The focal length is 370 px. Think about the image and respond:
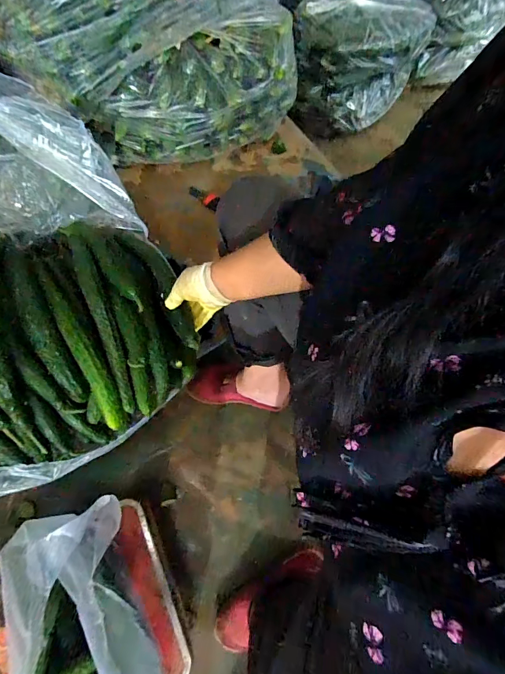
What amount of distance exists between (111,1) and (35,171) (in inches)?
11.44

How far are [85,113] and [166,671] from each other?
99.3 centimetres

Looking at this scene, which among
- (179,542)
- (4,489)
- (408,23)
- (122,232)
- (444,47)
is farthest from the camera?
(444,47)

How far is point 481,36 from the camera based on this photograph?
1060 mm

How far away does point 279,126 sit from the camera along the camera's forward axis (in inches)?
34.45

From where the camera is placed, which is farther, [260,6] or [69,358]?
[260,6]

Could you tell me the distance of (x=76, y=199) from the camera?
64.7 centimetres

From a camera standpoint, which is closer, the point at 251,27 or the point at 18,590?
the point at 18,590

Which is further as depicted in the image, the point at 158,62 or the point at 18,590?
the point at 158,62

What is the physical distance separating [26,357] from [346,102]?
1035 millimetres

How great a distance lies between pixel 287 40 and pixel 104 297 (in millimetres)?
616

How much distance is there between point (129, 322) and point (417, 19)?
1.131 m

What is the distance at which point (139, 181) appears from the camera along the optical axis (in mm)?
871

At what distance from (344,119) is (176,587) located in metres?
1.218

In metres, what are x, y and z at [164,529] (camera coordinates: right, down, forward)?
(-0.181, 0.387, 0.757)

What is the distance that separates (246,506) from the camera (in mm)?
771

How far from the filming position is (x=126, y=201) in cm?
67.5

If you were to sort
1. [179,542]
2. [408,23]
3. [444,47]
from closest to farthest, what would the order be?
[179,542] → [408,23] → [444,47]

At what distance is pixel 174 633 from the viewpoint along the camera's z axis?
0.632 m

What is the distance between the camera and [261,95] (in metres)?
0.728

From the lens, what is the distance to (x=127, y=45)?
0.607 meters

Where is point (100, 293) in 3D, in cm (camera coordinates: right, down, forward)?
(-25.3, -7.4, 59.8)

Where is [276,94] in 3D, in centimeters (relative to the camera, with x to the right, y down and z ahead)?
(4.8, -51.4, 74.9)
